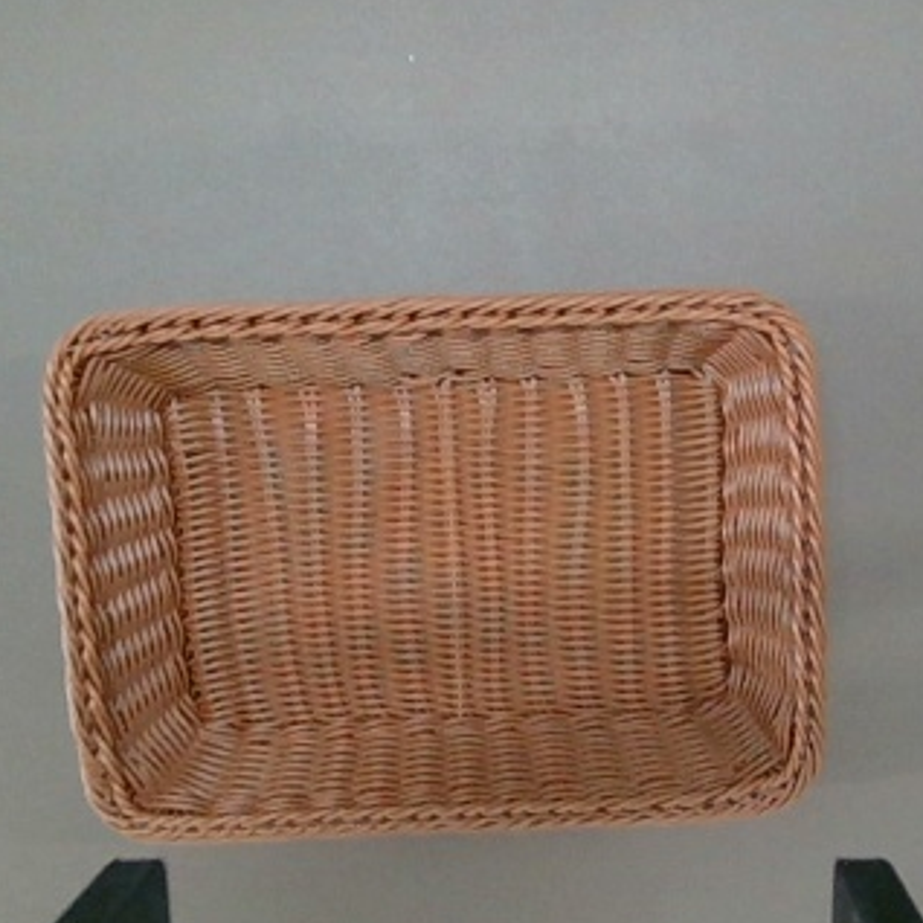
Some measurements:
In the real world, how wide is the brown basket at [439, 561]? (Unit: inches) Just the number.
9.5

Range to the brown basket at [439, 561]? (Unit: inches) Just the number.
22.2

